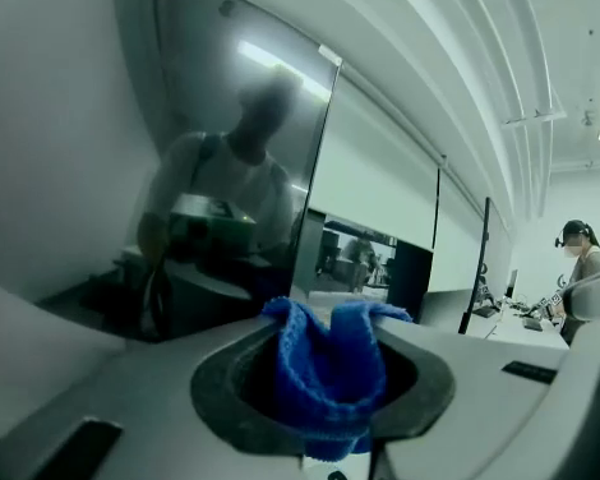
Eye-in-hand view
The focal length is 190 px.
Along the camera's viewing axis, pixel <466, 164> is 95.8 cm out.
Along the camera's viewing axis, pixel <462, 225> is 128.7 cm out.
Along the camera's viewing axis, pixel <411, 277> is 91.3 cm out.
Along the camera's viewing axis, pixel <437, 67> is 55.4 cm out.
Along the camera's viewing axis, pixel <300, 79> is 10.6 cm out.
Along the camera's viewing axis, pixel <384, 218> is 75.2 cm out.
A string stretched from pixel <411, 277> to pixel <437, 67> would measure 107.2 cm.
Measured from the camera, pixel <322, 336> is 9.9 cm away.
